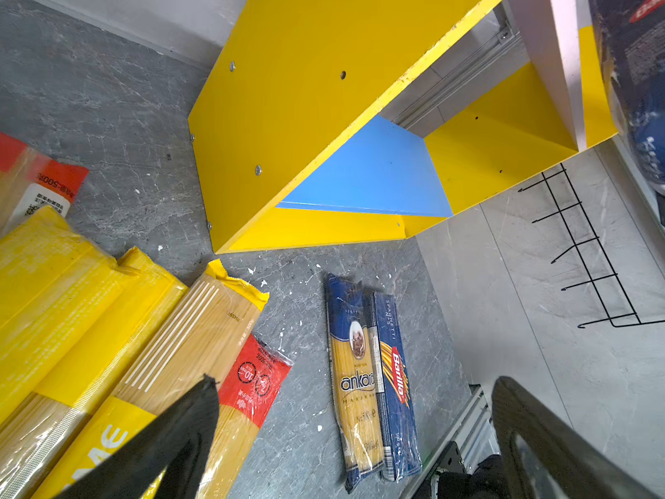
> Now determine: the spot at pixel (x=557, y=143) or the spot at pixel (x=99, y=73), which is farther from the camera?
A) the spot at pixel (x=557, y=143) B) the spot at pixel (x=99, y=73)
A
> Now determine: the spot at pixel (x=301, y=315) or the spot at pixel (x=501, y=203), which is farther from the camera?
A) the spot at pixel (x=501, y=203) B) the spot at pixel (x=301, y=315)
A
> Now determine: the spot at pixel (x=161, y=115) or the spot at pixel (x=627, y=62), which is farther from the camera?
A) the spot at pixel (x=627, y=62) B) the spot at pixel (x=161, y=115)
B
